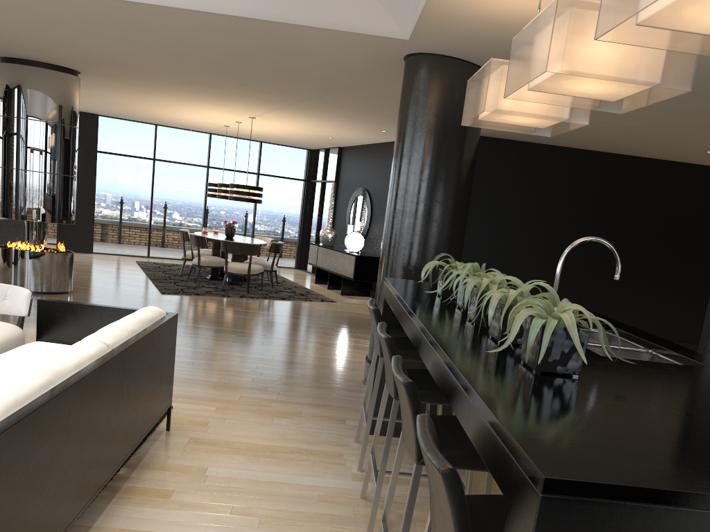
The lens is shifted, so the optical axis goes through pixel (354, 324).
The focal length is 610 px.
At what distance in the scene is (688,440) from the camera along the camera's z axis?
133 cm

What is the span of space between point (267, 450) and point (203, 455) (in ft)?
1.26

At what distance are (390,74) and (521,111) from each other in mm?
2836

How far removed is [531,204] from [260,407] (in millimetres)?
5917

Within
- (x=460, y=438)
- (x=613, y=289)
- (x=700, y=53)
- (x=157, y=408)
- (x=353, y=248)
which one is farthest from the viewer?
(x=353, y=248)

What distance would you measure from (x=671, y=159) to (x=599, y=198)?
1.12 meters

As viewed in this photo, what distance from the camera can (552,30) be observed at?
2.16 m

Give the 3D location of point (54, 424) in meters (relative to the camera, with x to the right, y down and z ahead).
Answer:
(-1.01, 0.34, 2.06)

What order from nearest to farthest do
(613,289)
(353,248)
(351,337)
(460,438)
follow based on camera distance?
(460,438) → (351,337) → (613,289) → (353,248)

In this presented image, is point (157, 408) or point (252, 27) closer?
point (157, 408)

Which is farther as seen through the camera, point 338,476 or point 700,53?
point 338,476

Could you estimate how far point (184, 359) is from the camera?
5456 mm

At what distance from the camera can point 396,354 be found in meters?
2.67

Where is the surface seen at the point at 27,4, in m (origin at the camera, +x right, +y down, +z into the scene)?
(-2.53, -2.48, 4.73)

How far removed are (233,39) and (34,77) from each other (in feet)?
11.4

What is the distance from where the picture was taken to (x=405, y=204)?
16.2 feet

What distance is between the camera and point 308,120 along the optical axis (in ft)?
30.4

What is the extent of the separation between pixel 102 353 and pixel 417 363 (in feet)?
6.89

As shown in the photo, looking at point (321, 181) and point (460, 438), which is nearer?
point (460, 438)

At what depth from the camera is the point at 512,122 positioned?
11.4 feet

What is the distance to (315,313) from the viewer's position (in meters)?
8.67

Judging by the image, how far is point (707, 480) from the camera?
3.65ft

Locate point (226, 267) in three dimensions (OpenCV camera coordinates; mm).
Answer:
(-2008, -899, 9555)
